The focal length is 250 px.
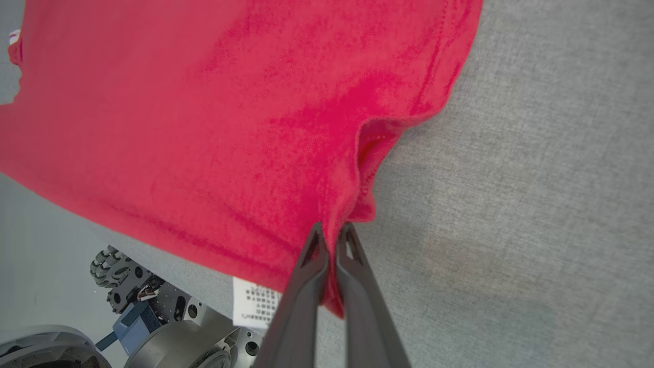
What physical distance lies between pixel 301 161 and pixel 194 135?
0.073 metres

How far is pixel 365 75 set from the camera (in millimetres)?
125

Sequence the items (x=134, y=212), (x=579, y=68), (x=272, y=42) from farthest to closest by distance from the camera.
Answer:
(x=134, y=212) → (x=272, y=42) → (x=579, y=68)

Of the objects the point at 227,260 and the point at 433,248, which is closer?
the point at 433,248

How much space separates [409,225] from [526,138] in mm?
65

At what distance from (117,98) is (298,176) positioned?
14.8cm

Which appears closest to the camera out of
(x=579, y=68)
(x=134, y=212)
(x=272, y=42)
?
(x=579, y=68)

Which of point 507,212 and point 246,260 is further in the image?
point 246,260

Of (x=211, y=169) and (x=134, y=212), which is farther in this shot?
(x=134, y=212)

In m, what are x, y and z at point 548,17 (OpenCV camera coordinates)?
(0.098, -0.083, 0.105)

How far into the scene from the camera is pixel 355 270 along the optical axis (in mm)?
76

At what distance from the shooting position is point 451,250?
0.408 feet

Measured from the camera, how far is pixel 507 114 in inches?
4.42

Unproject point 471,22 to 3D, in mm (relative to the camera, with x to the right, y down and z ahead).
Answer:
(66, -82, 111)

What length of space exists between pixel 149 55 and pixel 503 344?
267 mm

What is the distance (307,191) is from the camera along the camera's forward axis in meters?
0.134

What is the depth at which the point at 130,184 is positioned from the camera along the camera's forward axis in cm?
17.1

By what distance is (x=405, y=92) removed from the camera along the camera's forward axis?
0.120 m

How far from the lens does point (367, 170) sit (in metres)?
0.123

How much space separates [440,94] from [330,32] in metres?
0.065

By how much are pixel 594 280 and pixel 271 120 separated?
17.6 cm

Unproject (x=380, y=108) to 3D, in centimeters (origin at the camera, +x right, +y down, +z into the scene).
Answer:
(2.6, -4.7, 12.3)

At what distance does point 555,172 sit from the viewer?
10.9 centimetres
